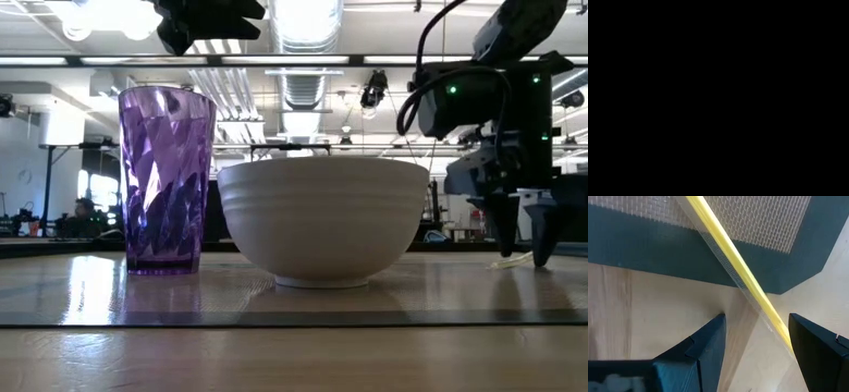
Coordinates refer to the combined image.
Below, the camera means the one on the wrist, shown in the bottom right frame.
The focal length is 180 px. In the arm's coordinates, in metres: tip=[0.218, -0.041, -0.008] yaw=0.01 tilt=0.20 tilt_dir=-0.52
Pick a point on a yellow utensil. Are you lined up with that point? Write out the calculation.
Yellow utensil: at (735, 273)
Going straight down, the gripper lands at: (760, 318)
Gap right in the picture ≈ -0.015 m
Gap up in the picture ≈ 0.033 m
Picture right, in the arm's axes = (cos(yaw), sin(yaw)) = (cos(0.01), sin(0.01)) = (1.000, 0.010)
Picture up, in the arm's axes = (-sin(yaw), cos(yaw)) = (-0.010, 1.000)
Move = gap right × picture right + gap up × picture up = -0.015 × (1.000, 0.010) + 0.033 × (-0.010, 1.000) = (-0.015, 0.033) m
New position = tip + move = (0.218, -0.041) + (-0.015, 0.033) = (0.203, -0.008) m
Distance to move = √((-0.015)² + 0.033²) = 0.036 m
Lined up (within 0.02 m)? 0.036 ≥ 0.02, so no
